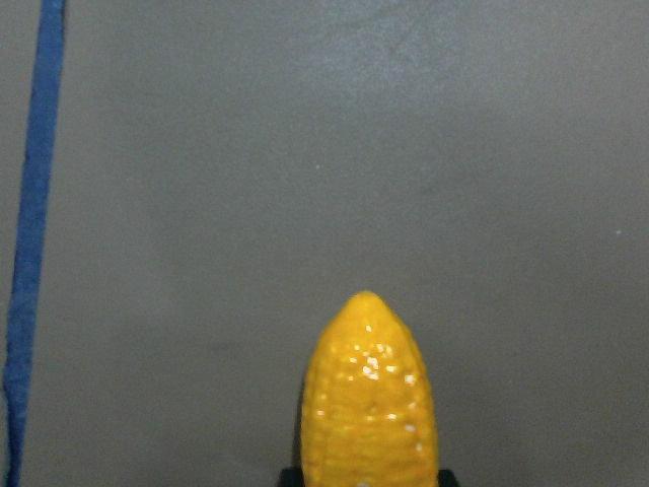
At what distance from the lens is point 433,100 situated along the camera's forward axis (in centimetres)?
16.1

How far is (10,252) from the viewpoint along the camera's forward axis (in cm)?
16.0

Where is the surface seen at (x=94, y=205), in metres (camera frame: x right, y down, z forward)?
(-0.079, -0.012, 0.160)

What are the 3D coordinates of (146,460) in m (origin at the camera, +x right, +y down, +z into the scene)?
(-0.062, 0.075, 0.161)

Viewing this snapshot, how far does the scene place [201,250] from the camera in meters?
0.161

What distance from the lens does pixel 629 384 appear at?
164 mm

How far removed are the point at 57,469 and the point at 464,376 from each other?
144 mm

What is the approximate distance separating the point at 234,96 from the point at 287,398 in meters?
0.105

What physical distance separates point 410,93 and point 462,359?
9.3 centimetres

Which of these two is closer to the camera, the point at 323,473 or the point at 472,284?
the point at 323,473

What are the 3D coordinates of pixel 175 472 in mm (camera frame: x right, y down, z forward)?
(-52, 79, 161)

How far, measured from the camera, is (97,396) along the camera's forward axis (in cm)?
16.1

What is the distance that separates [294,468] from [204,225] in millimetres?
84

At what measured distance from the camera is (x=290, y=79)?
0.526 ft

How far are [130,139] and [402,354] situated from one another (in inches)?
4.48

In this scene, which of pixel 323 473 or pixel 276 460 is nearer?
pixel 323 473

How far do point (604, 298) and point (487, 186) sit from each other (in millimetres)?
57

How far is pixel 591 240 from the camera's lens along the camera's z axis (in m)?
0.163

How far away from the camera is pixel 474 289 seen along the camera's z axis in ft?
0.532

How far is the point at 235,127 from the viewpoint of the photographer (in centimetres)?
16.0
